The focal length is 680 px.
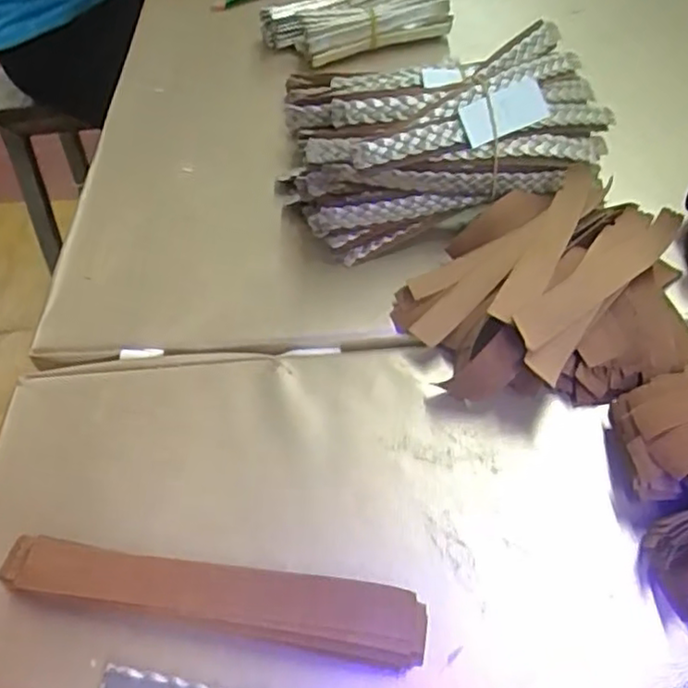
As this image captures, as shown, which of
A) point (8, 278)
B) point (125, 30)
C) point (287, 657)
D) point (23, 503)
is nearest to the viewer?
point (287, 657)

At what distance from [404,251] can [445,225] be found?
0.095 feet

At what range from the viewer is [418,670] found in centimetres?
26.2

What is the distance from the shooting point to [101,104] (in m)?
0.802

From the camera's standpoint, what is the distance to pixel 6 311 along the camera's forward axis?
142.9 cm

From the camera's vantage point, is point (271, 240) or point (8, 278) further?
point (8, 278)

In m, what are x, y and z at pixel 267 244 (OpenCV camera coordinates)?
(-0.047, -0.062, 0.421)

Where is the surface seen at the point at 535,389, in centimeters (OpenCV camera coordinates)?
(9.3, 2.2, 33.0)

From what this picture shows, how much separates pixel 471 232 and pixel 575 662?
8.87 inches

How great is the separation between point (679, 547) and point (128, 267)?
1.076ft

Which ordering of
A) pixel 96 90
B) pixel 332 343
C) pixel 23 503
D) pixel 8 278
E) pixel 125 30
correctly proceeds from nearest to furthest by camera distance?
pixel 23 503 → pixel 332 343 → pixel 125 30 → pixel 96 90 → pixel 8 278

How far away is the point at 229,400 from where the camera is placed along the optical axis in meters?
0.346

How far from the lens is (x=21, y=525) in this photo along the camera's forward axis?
306 millimetres

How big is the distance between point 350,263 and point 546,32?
175mm

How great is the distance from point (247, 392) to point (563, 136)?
0.229m

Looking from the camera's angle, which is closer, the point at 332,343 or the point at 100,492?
the point at 100,492

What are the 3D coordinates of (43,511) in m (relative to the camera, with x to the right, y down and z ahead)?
(-0.137, 0.076, 0.309)

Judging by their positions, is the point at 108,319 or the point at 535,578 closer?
the point at 535,578

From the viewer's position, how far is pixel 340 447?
32.5cm

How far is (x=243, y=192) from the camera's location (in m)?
0.443

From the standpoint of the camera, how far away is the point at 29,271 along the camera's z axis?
140.3 centimetres

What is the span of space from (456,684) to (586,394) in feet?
0.481

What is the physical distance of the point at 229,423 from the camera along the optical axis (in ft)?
1.103
